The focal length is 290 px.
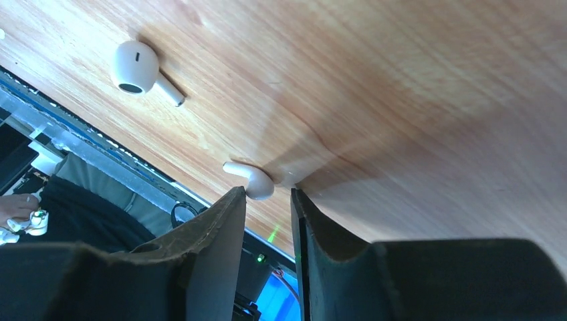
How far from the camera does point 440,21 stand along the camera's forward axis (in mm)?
47

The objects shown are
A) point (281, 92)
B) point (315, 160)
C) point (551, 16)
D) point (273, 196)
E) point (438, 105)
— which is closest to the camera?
point (551, 16)

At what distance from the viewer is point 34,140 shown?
0.800 metres

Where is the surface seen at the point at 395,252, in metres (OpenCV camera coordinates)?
(0.013, 0.011, 0.034)

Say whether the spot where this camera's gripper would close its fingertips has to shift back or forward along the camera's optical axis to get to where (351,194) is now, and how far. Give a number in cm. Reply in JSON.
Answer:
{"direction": "back", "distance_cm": 2.9}

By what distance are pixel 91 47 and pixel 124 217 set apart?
0.916 meters

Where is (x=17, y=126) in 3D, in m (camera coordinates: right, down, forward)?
(-0.717, -0.088, 0.775)

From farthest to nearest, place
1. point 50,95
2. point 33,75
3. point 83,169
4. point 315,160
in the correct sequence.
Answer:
point 83,169 → point 50,95 → point 33,75 → point 315,160

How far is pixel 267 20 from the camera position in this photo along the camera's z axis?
6.6 cm

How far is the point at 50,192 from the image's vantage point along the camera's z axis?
89.7 centimetres

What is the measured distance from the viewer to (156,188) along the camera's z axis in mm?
477

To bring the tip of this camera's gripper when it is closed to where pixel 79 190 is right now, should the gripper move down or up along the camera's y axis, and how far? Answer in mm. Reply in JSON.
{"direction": "down", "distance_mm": 86}

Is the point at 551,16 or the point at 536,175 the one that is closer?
the point at 551,16

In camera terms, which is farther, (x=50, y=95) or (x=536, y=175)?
(x=50, y=95)

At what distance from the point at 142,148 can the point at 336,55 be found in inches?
9.76

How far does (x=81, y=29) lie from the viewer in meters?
0.120

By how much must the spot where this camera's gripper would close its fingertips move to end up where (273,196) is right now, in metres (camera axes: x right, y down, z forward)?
(0.002, 0.006, 0.031)

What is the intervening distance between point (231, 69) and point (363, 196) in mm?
70

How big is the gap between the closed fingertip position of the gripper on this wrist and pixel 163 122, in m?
0.077

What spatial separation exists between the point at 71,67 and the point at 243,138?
12.7cm

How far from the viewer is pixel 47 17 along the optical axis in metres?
0.128

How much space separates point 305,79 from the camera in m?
0.076

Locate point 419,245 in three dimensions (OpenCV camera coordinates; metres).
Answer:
(0.017, 0.010, 0.034)

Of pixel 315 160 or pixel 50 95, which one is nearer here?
pixel 315 160

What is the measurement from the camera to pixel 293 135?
0.340 ft

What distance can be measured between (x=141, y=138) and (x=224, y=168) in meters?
0.106

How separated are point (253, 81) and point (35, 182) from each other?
1.138 m
